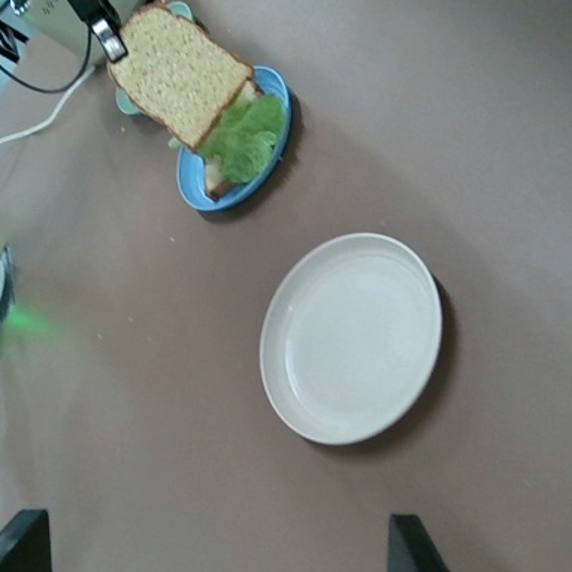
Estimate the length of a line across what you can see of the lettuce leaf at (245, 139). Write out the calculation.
True size ≈ 10.7 cm
Endpoints: (222, 172), (276, 96)
Size in the image = √((276 − 222)² + (172 − 96)²) = 93 px
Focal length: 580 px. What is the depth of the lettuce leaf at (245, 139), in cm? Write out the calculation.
Distance = focal length × true size / size in the image = 580 × 10.7 / 93 = 66.7 cm
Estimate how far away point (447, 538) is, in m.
0.443
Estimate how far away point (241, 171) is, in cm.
68.8
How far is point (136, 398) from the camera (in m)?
0.763
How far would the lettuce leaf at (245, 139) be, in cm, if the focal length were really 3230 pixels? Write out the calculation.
Distance = focal length × true size / size in the image = 3230 × 10.7 / 93 = 371.6 cm
